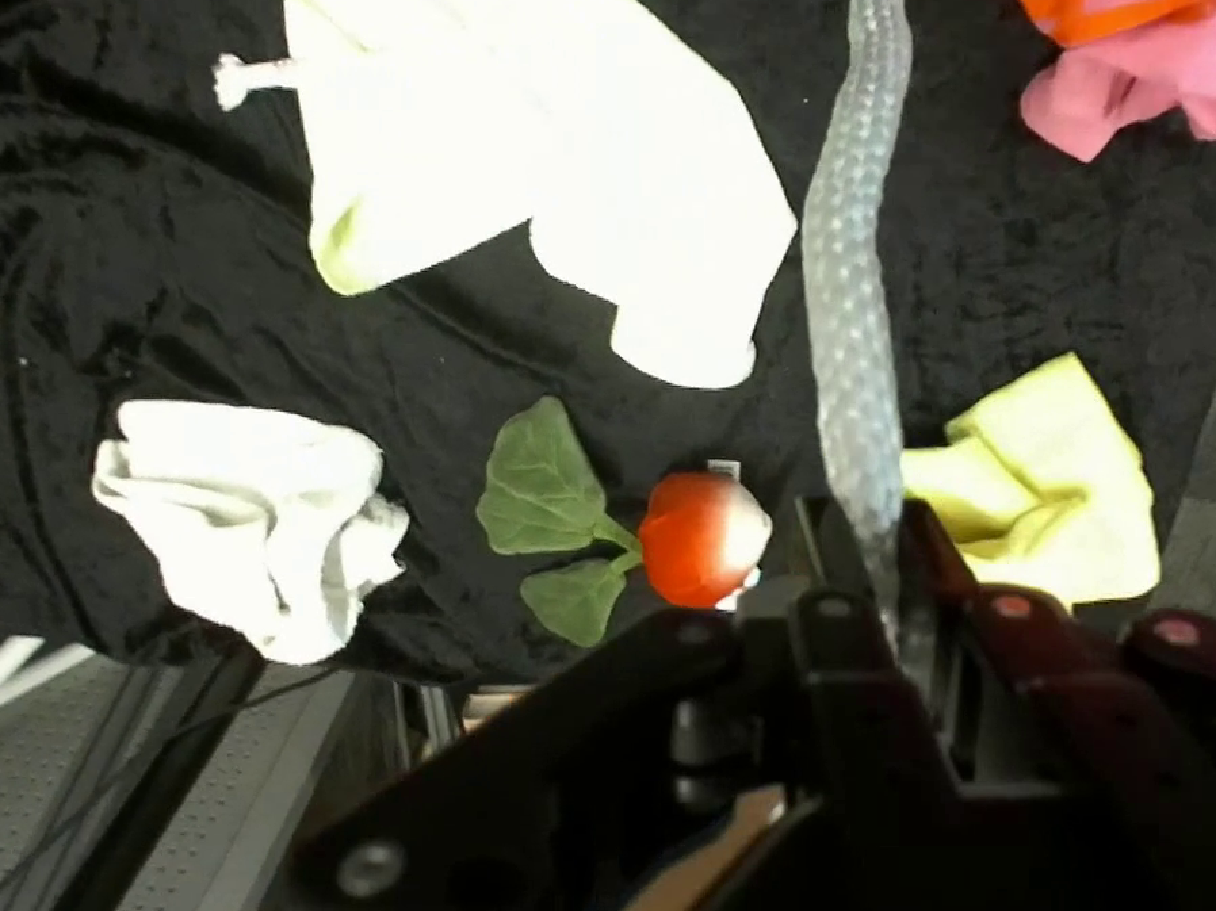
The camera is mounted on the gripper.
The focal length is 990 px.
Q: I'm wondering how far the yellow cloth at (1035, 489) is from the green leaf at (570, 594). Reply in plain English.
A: roughly 12.1 inches
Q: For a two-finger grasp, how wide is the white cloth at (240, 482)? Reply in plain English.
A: Approximately 7.3 inches.
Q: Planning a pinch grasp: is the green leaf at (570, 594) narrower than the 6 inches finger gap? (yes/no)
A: yes
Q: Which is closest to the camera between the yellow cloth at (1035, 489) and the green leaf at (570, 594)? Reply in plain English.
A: The yellow cloth, it seems.
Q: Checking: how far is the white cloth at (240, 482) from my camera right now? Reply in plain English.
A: I'd estimate 24.4 inches.
